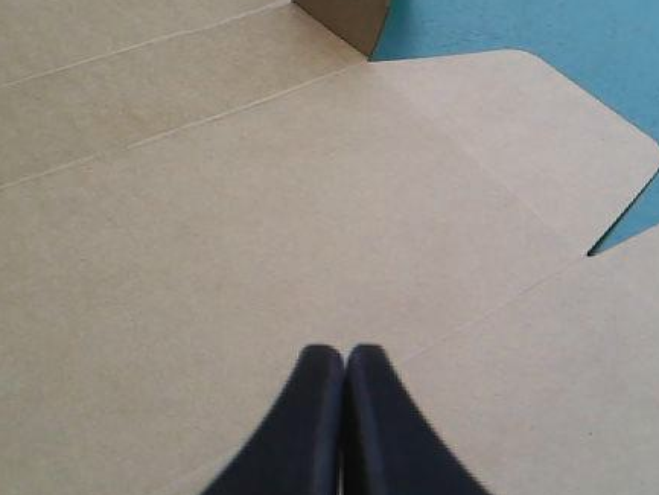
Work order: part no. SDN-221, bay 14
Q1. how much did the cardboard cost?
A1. Can't tell the price of the cardboard from a photo.

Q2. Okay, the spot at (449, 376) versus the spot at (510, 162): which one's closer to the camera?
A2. It's the spot at (449, 376).

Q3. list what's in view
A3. creased brown cardboard, dark gripper fingers, blue surface

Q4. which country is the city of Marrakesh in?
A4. Marrakesh is in Morocco.

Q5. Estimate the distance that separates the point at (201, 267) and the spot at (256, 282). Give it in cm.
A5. Best guess: 2.7cm.

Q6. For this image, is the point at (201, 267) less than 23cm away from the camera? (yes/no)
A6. no

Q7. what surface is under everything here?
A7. a plain blue-teal surface

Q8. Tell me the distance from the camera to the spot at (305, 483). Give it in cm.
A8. I'd say 8.1cm.

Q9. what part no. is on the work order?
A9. The part number is SDN-221.

